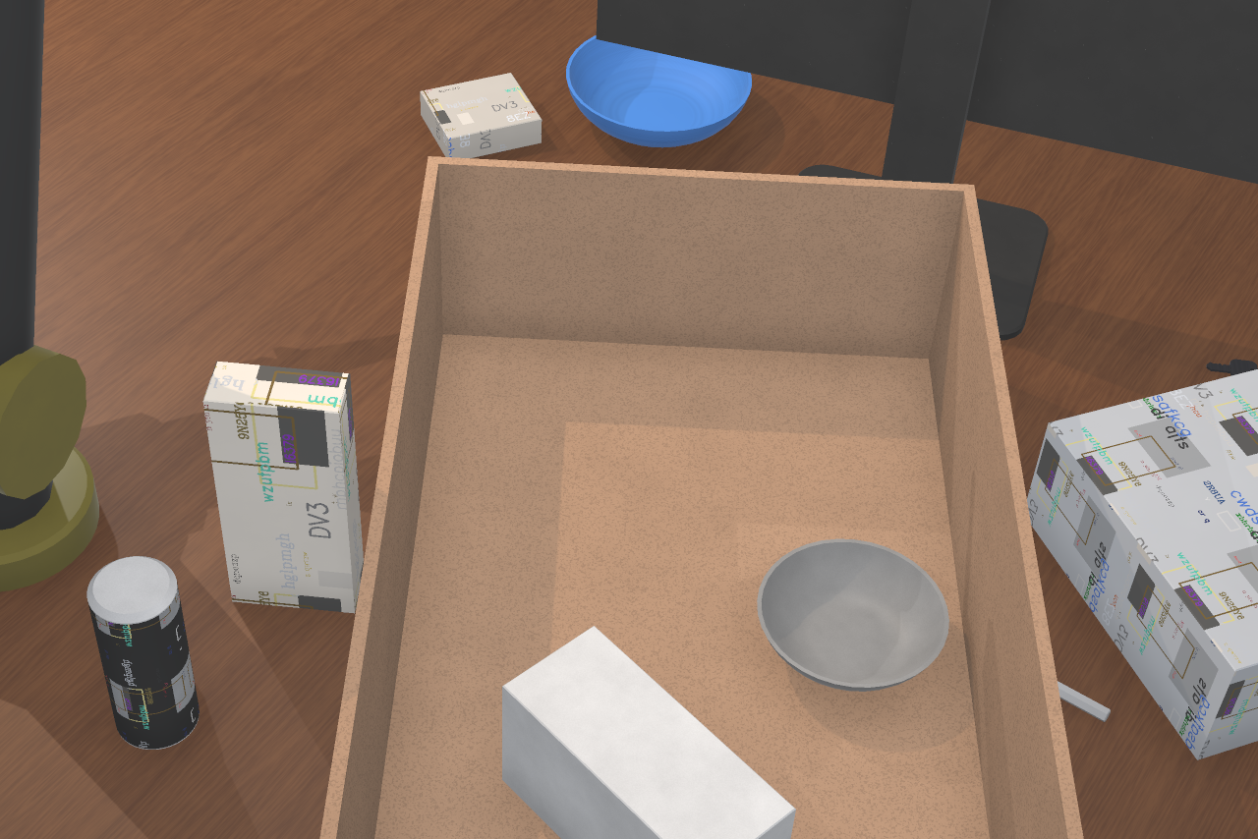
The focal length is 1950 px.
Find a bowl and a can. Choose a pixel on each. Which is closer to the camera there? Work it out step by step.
Bowl: pixel (852, 614), depth: about 134.7 cm
Can: pixel (143, 651), depth: about 117.6 cm
Compare the depths: 117.6 < 134.7
Closer to the camera: can
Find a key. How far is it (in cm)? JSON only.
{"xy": [1232, 366], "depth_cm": 155.4}
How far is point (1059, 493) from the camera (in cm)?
137.3
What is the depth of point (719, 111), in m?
1.752
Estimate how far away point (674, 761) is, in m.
1.139
